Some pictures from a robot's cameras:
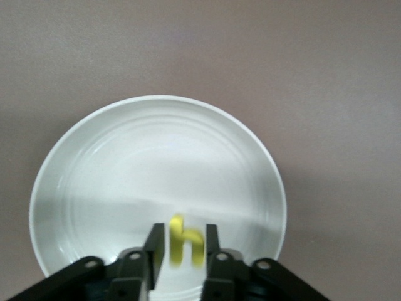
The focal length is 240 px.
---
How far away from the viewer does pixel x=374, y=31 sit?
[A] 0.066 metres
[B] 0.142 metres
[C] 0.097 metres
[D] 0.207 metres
D
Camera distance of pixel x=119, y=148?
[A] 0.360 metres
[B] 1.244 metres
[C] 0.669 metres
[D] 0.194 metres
D
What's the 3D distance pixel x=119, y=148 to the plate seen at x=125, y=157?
0.009 metres
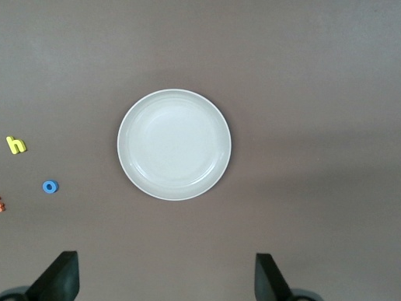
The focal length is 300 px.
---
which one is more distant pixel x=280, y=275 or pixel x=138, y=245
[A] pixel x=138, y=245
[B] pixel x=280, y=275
A
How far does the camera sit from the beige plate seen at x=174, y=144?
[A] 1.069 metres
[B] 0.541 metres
B
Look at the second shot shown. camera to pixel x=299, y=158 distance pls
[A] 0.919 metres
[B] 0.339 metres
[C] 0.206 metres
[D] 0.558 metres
D
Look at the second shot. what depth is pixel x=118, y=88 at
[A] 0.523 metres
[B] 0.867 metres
A
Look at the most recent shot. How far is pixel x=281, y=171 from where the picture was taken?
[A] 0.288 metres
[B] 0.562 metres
B
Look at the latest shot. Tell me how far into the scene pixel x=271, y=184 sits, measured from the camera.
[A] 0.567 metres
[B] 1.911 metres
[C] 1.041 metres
A
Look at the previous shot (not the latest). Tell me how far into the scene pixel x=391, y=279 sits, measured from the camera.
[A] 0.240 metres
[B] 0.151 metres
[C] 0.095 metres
A
